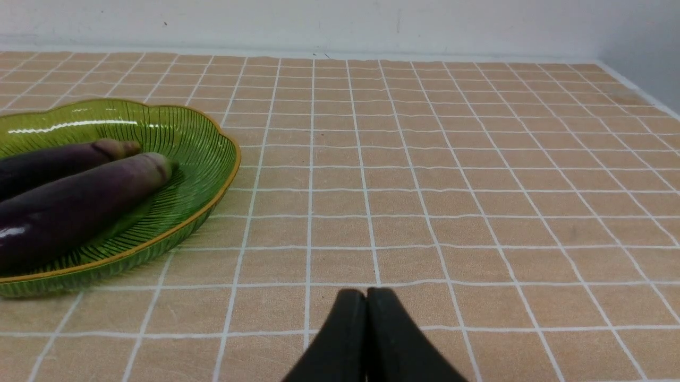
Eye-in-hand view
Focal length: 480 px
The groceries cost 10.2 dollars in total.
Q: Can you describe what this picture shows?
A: Two dark purple eggplants lie in a green dish on a brown surface with a grid of white lines, with dark gripper fingers at the bottom edge.
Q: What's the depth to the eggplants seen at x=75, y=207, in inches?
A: 12.2 in
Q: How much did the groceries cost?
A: 10.2 dollars
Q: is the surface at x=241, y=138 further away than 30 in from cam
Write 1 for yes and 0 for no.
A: 0
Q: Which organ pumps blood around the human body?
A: The heart
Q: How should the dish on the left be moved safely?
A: Keep it level and lift gently
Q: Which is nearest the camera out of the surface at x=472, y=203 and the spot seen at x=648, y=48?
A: the surface at x=472, y=203
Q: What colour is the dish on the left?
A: Green with a golden-brown rim
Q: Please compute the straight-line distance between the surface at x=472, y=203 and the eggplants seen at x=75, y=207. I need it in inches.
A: 11.8 in
